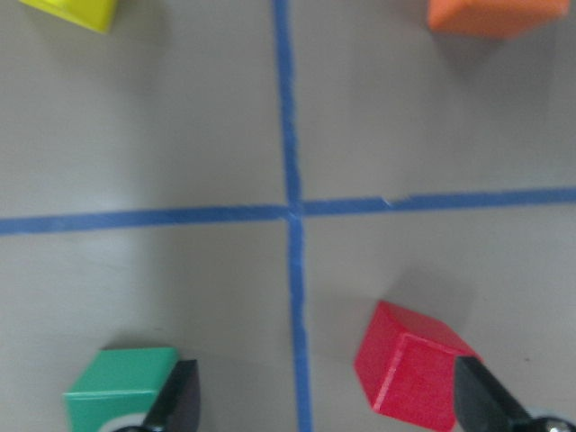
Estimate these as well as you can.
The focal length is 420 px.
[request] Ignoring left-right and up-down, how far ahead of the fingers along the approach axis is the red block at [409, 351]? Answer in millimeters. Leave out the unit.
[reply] 60
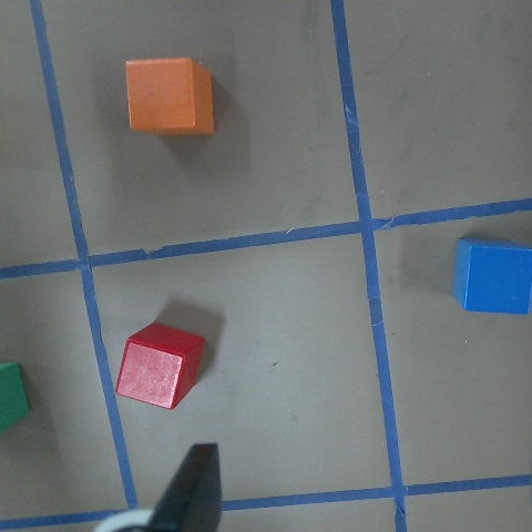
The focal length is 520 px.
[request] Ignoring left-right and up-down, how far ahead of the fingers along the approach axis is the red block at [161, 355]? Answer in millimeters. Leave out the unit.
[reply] 238
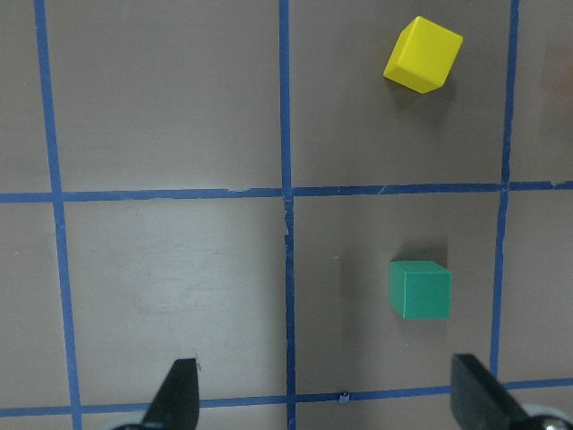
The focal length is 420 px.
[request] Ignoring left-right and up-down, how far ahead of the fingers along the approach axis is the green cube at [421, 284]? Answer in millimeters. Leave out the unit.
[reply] 256
